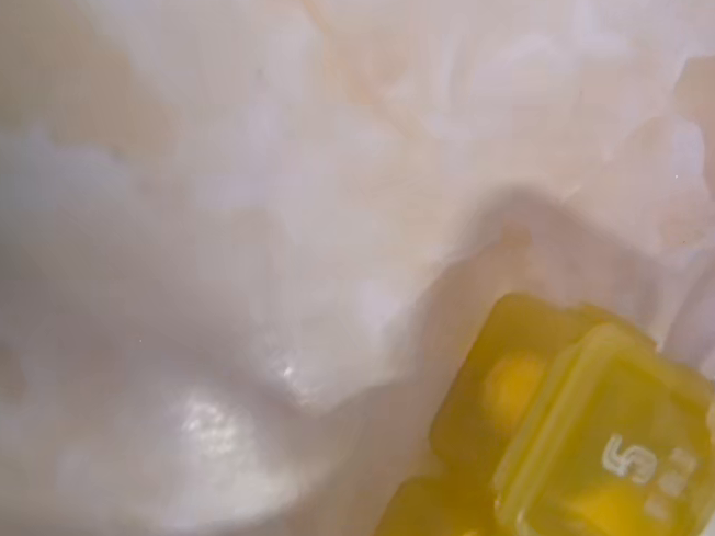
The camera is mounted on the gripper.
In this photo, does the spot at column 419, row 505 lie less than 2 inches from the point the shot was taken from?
no
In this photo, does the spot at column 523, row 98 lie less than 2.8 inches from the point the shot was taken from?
no
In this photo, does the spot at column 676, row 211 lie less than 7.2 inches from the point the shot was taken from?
yes
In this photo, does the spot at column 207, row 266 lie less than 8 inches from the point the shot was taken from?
yes
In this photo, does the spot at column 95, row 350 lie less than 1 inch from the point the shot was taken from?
no
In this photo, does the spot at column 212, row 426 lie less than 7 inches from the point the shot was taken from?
yes
